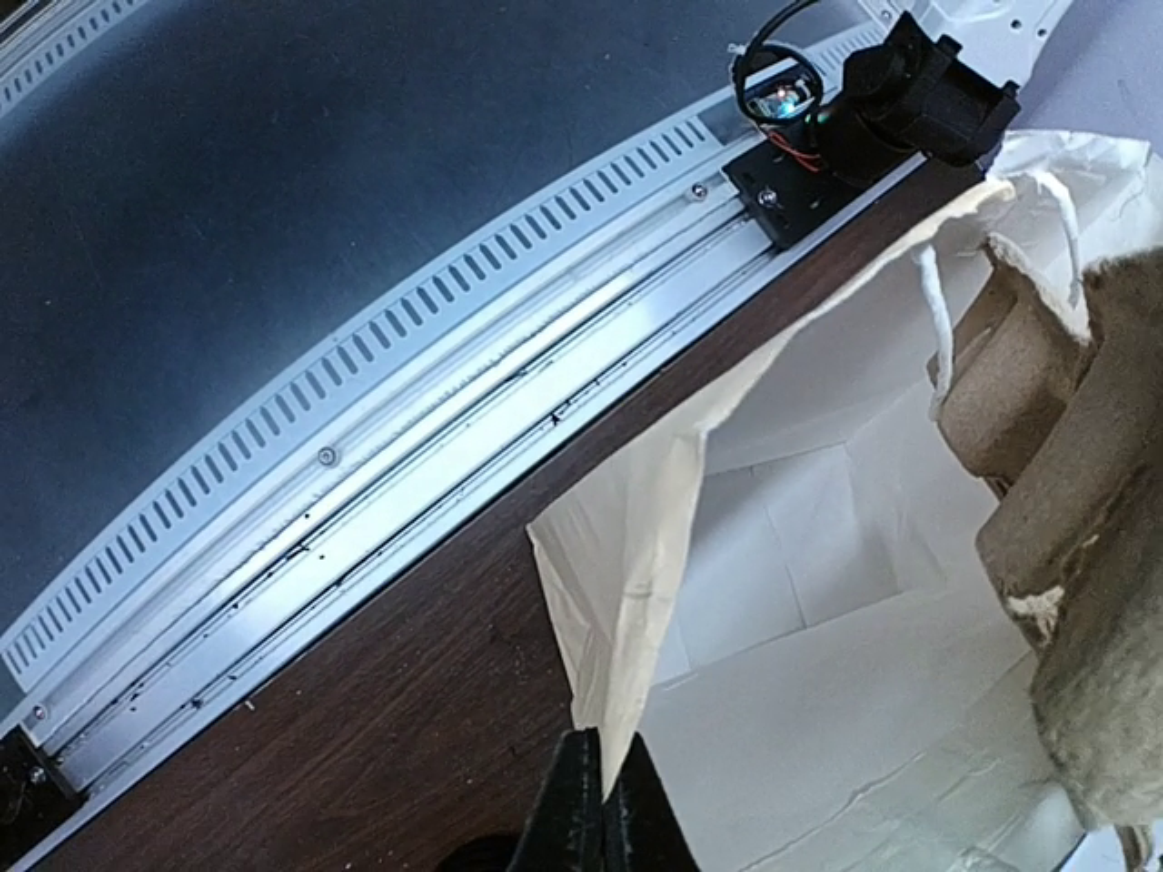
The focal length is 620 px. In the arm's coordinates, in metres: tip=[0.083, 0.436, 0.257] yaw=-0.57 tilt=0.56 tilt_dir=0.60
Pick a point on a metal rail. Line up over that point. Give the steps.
Metal rail: pixel (420, 389)
Where the gripper would land: (492, 574)
Offset right in the picture ≈ -0.039 m
Offset up in the picture ≈ 0.101 m
Picture right, in the arm's axes = (cos(yaw), sin(yaw)) = (cos(-0.57), sin(-0.57)) = (0.842, -0.540)
Picture up, in the arm's axes = (-sin(yaw), cos(yaw)) = (0.540, 0.842)
Move = offset right * picture right + offset up * picture up = -0.039 * (0.842, -0.540) + 0.101 * (0.540, 0.842) = (0.022, 0.106) m
New position = tip + move = (0.083, 0.436) + (0.022, 0.106) = (0.105, 0.542) m
Distance to move = sqrt(0.022^2 + 0.106^2) = 0.108 m
Lined up before the move (within 0.02 m)? 0.108 >= 0.02, so no
